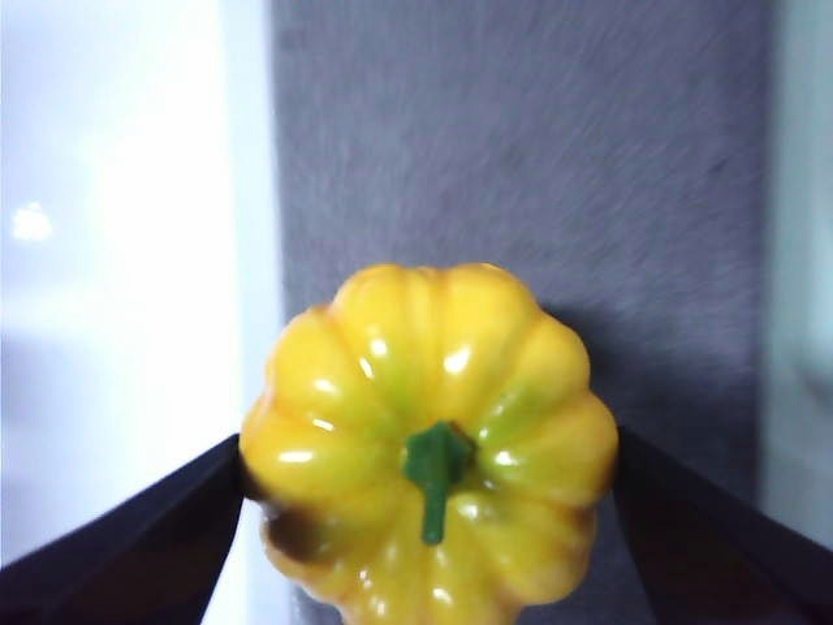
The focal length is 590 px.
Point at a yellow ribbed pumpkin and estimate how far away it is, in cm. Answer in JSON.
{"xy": [430, 444], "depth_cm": 9.5}
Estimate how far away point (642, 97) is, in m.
0.187
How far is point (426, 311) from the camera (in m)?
0.104
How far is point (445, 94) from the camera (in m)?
0.193
